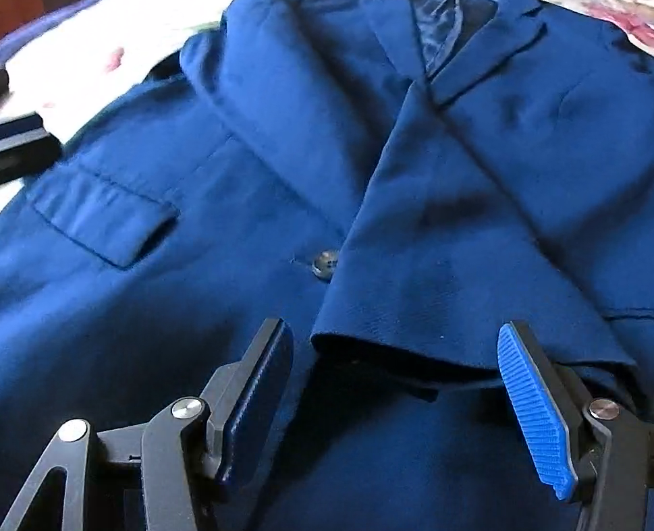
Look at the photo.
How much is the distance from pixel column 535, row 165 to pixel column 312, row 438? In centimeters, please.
18
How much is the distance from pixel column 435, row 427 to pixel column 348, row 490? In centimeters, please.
4
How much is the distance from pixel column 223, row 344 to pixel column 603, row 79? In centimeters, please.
31
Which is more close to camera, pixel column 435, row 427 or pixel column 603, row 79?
pixel column 435, row 427
